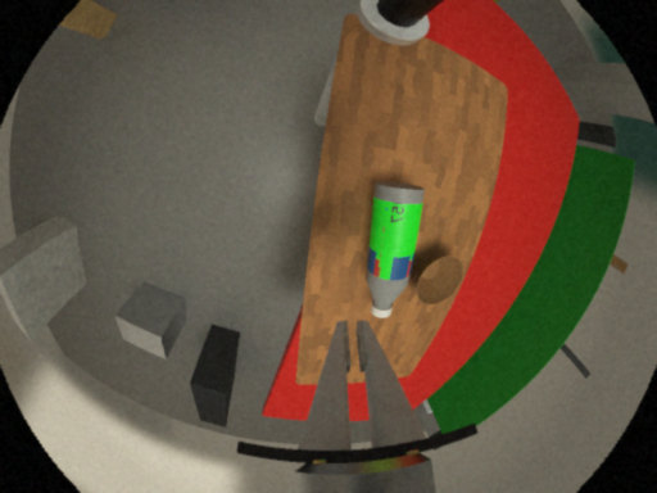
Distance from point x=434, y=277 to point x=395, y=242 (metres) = 0.14
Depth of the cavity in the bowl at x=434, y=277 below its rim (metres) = 0.03
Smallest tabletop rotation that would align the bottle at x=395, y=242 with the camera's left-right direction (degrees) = 89
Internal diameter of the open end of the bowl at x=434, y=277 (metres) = 0.08
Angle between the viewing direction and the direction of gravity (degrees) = 25
